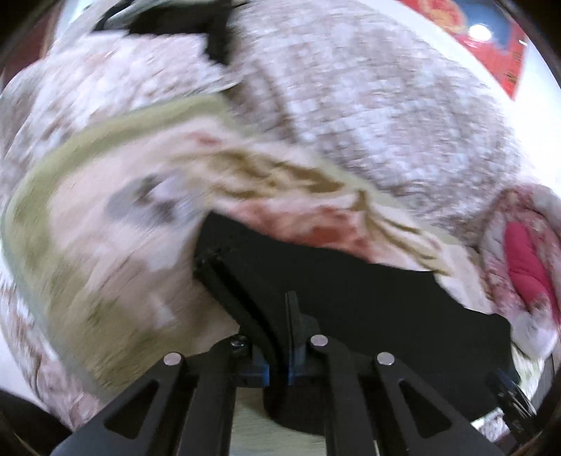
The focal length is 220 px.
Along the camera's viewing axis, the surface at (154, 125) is 22.6 cm out.
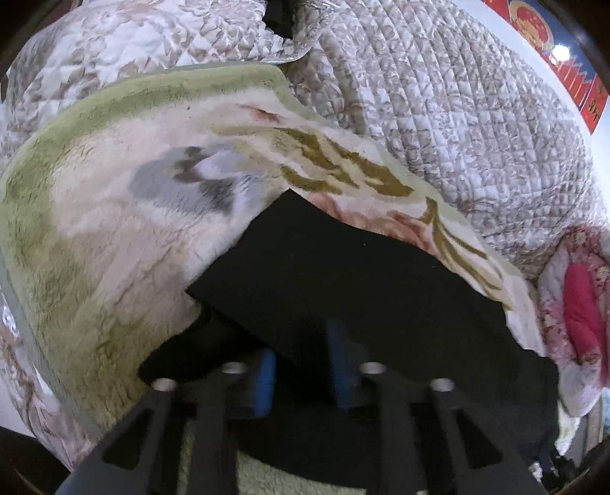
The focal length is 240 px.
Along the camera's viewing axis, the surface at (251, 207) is 14.3 cm out.
